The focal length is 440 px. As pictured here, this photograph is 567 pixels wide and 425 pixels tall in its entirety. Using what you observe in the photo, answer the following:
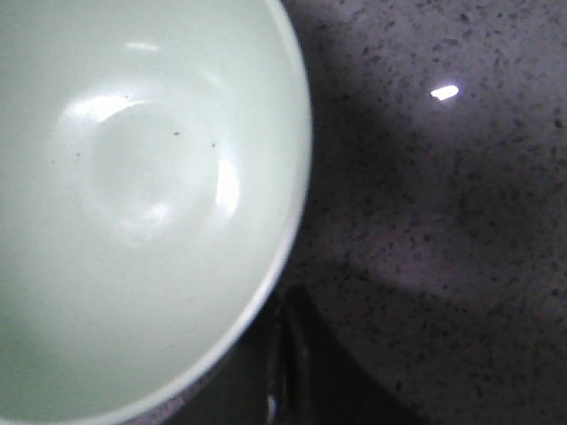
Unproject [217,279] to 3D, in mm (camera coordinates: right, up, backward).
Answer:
(-20, -20, -136)

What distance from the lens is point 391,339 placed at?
14.0cm

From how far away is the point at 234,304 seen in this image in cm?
10.9

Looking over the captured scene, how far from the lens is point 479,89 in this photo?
0.141 m

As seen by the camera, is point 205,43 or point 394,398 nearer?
point 394,398

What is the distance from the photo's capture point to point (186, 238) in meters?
0.150

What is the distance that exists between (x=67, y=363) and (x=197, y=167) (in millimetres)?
70

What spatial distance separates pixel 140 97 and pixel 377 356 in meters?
0.118

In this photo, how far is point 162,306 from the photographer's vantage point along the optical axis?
139 mm

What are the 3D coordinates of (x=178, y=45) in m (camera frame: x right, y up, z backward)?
(-0.034, 0.054, -0.143)

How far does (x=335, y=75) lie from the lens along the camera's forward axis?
150 millimetres

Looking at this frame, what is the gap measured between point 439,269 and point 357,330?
0.032 meters

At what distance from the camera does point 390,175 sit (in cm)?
14.4

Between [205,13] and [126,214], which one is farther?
[126,214]

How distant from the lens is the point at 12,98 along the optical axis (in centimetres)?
14.6

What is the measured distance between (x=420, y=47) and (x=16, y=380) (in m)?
0.152

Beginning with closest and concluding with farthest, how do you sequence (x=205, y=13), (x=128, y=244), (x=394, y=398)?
1. (x=394, y=398)
2. (x=205, y=13)
3. (x=128, y=244)

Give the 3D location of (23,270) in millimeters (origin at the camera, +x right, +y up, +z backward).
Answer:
(-85, -19, -146)

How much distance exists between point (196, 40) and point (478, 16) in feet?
0.296

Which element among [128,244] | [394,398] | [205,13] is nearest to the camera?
[394,398]

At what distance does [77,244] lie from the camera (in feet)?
0.503

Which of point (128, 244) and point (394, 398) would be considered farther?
point (128, 244)

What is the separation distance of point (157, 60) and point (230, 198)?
0.173ft
